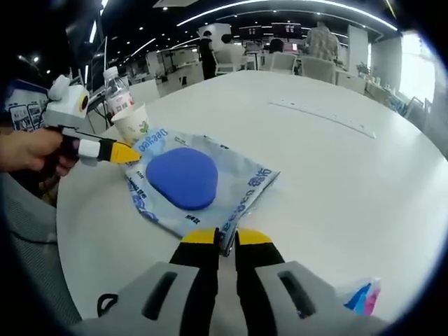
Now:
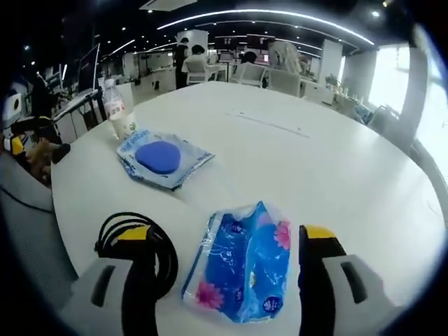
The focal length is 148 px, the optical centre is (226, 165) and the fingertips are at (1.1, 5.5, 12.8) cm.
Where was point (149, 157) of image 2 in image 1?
[167, 178]
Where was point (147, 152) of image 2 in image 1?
[164, 168]
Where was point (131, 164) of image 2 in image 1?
[140, 189]
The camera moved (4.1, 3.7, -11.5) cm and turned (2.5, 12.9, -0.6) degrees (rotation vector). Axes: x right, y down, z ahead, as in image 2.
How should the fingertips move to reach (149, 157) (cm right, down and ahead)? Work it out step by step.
Match in image 1: (167, 178)
Lens distortion: small
With the camera's turn undone = (167, 178) rotated by (-2.5, -12.9, 0.6) degrees = (123, 186)
Parallax in y = 186 - 157 = 29 px
Pixels from centre = 186 - 165 = 21 px
Depth = (focal length * move down - pixels from centre * move ahead) / parallax = (148 * 3.7 - 21 * (-11.5)) / 29 = (547.6 - (-241.5)) / 29 = 789.1 / 29 = 27.2 cm
Right of the camera ≈ -15.6 cm
Down from the camera ≈ -1.5 cm
Offset = (right, down, depth) - fingertips = (-15.6, -1.5, 27.2) - (1.1, 5.5, 12.8) = (-16.7, -7.0, 14.4) cm
Would the fingertips close on that exact spot? no
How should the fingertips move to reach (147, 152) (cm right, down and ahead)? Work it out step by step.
Match in image 1: (164, 168)
Lens distortion: too large to triangulate
Depth ≈ 27.5 cm
Right of the camera ≈ -16.4 cm
Down from the camera ≈ -2.5 cm
Offset = (right, down, depth) - fingertips = (-16.4, -2.5, 27.5) - (1.1, 5.5, 12.8) = (-17.5, -8.0, 14.7) cm
Would the fingertips close on that exact spot? no
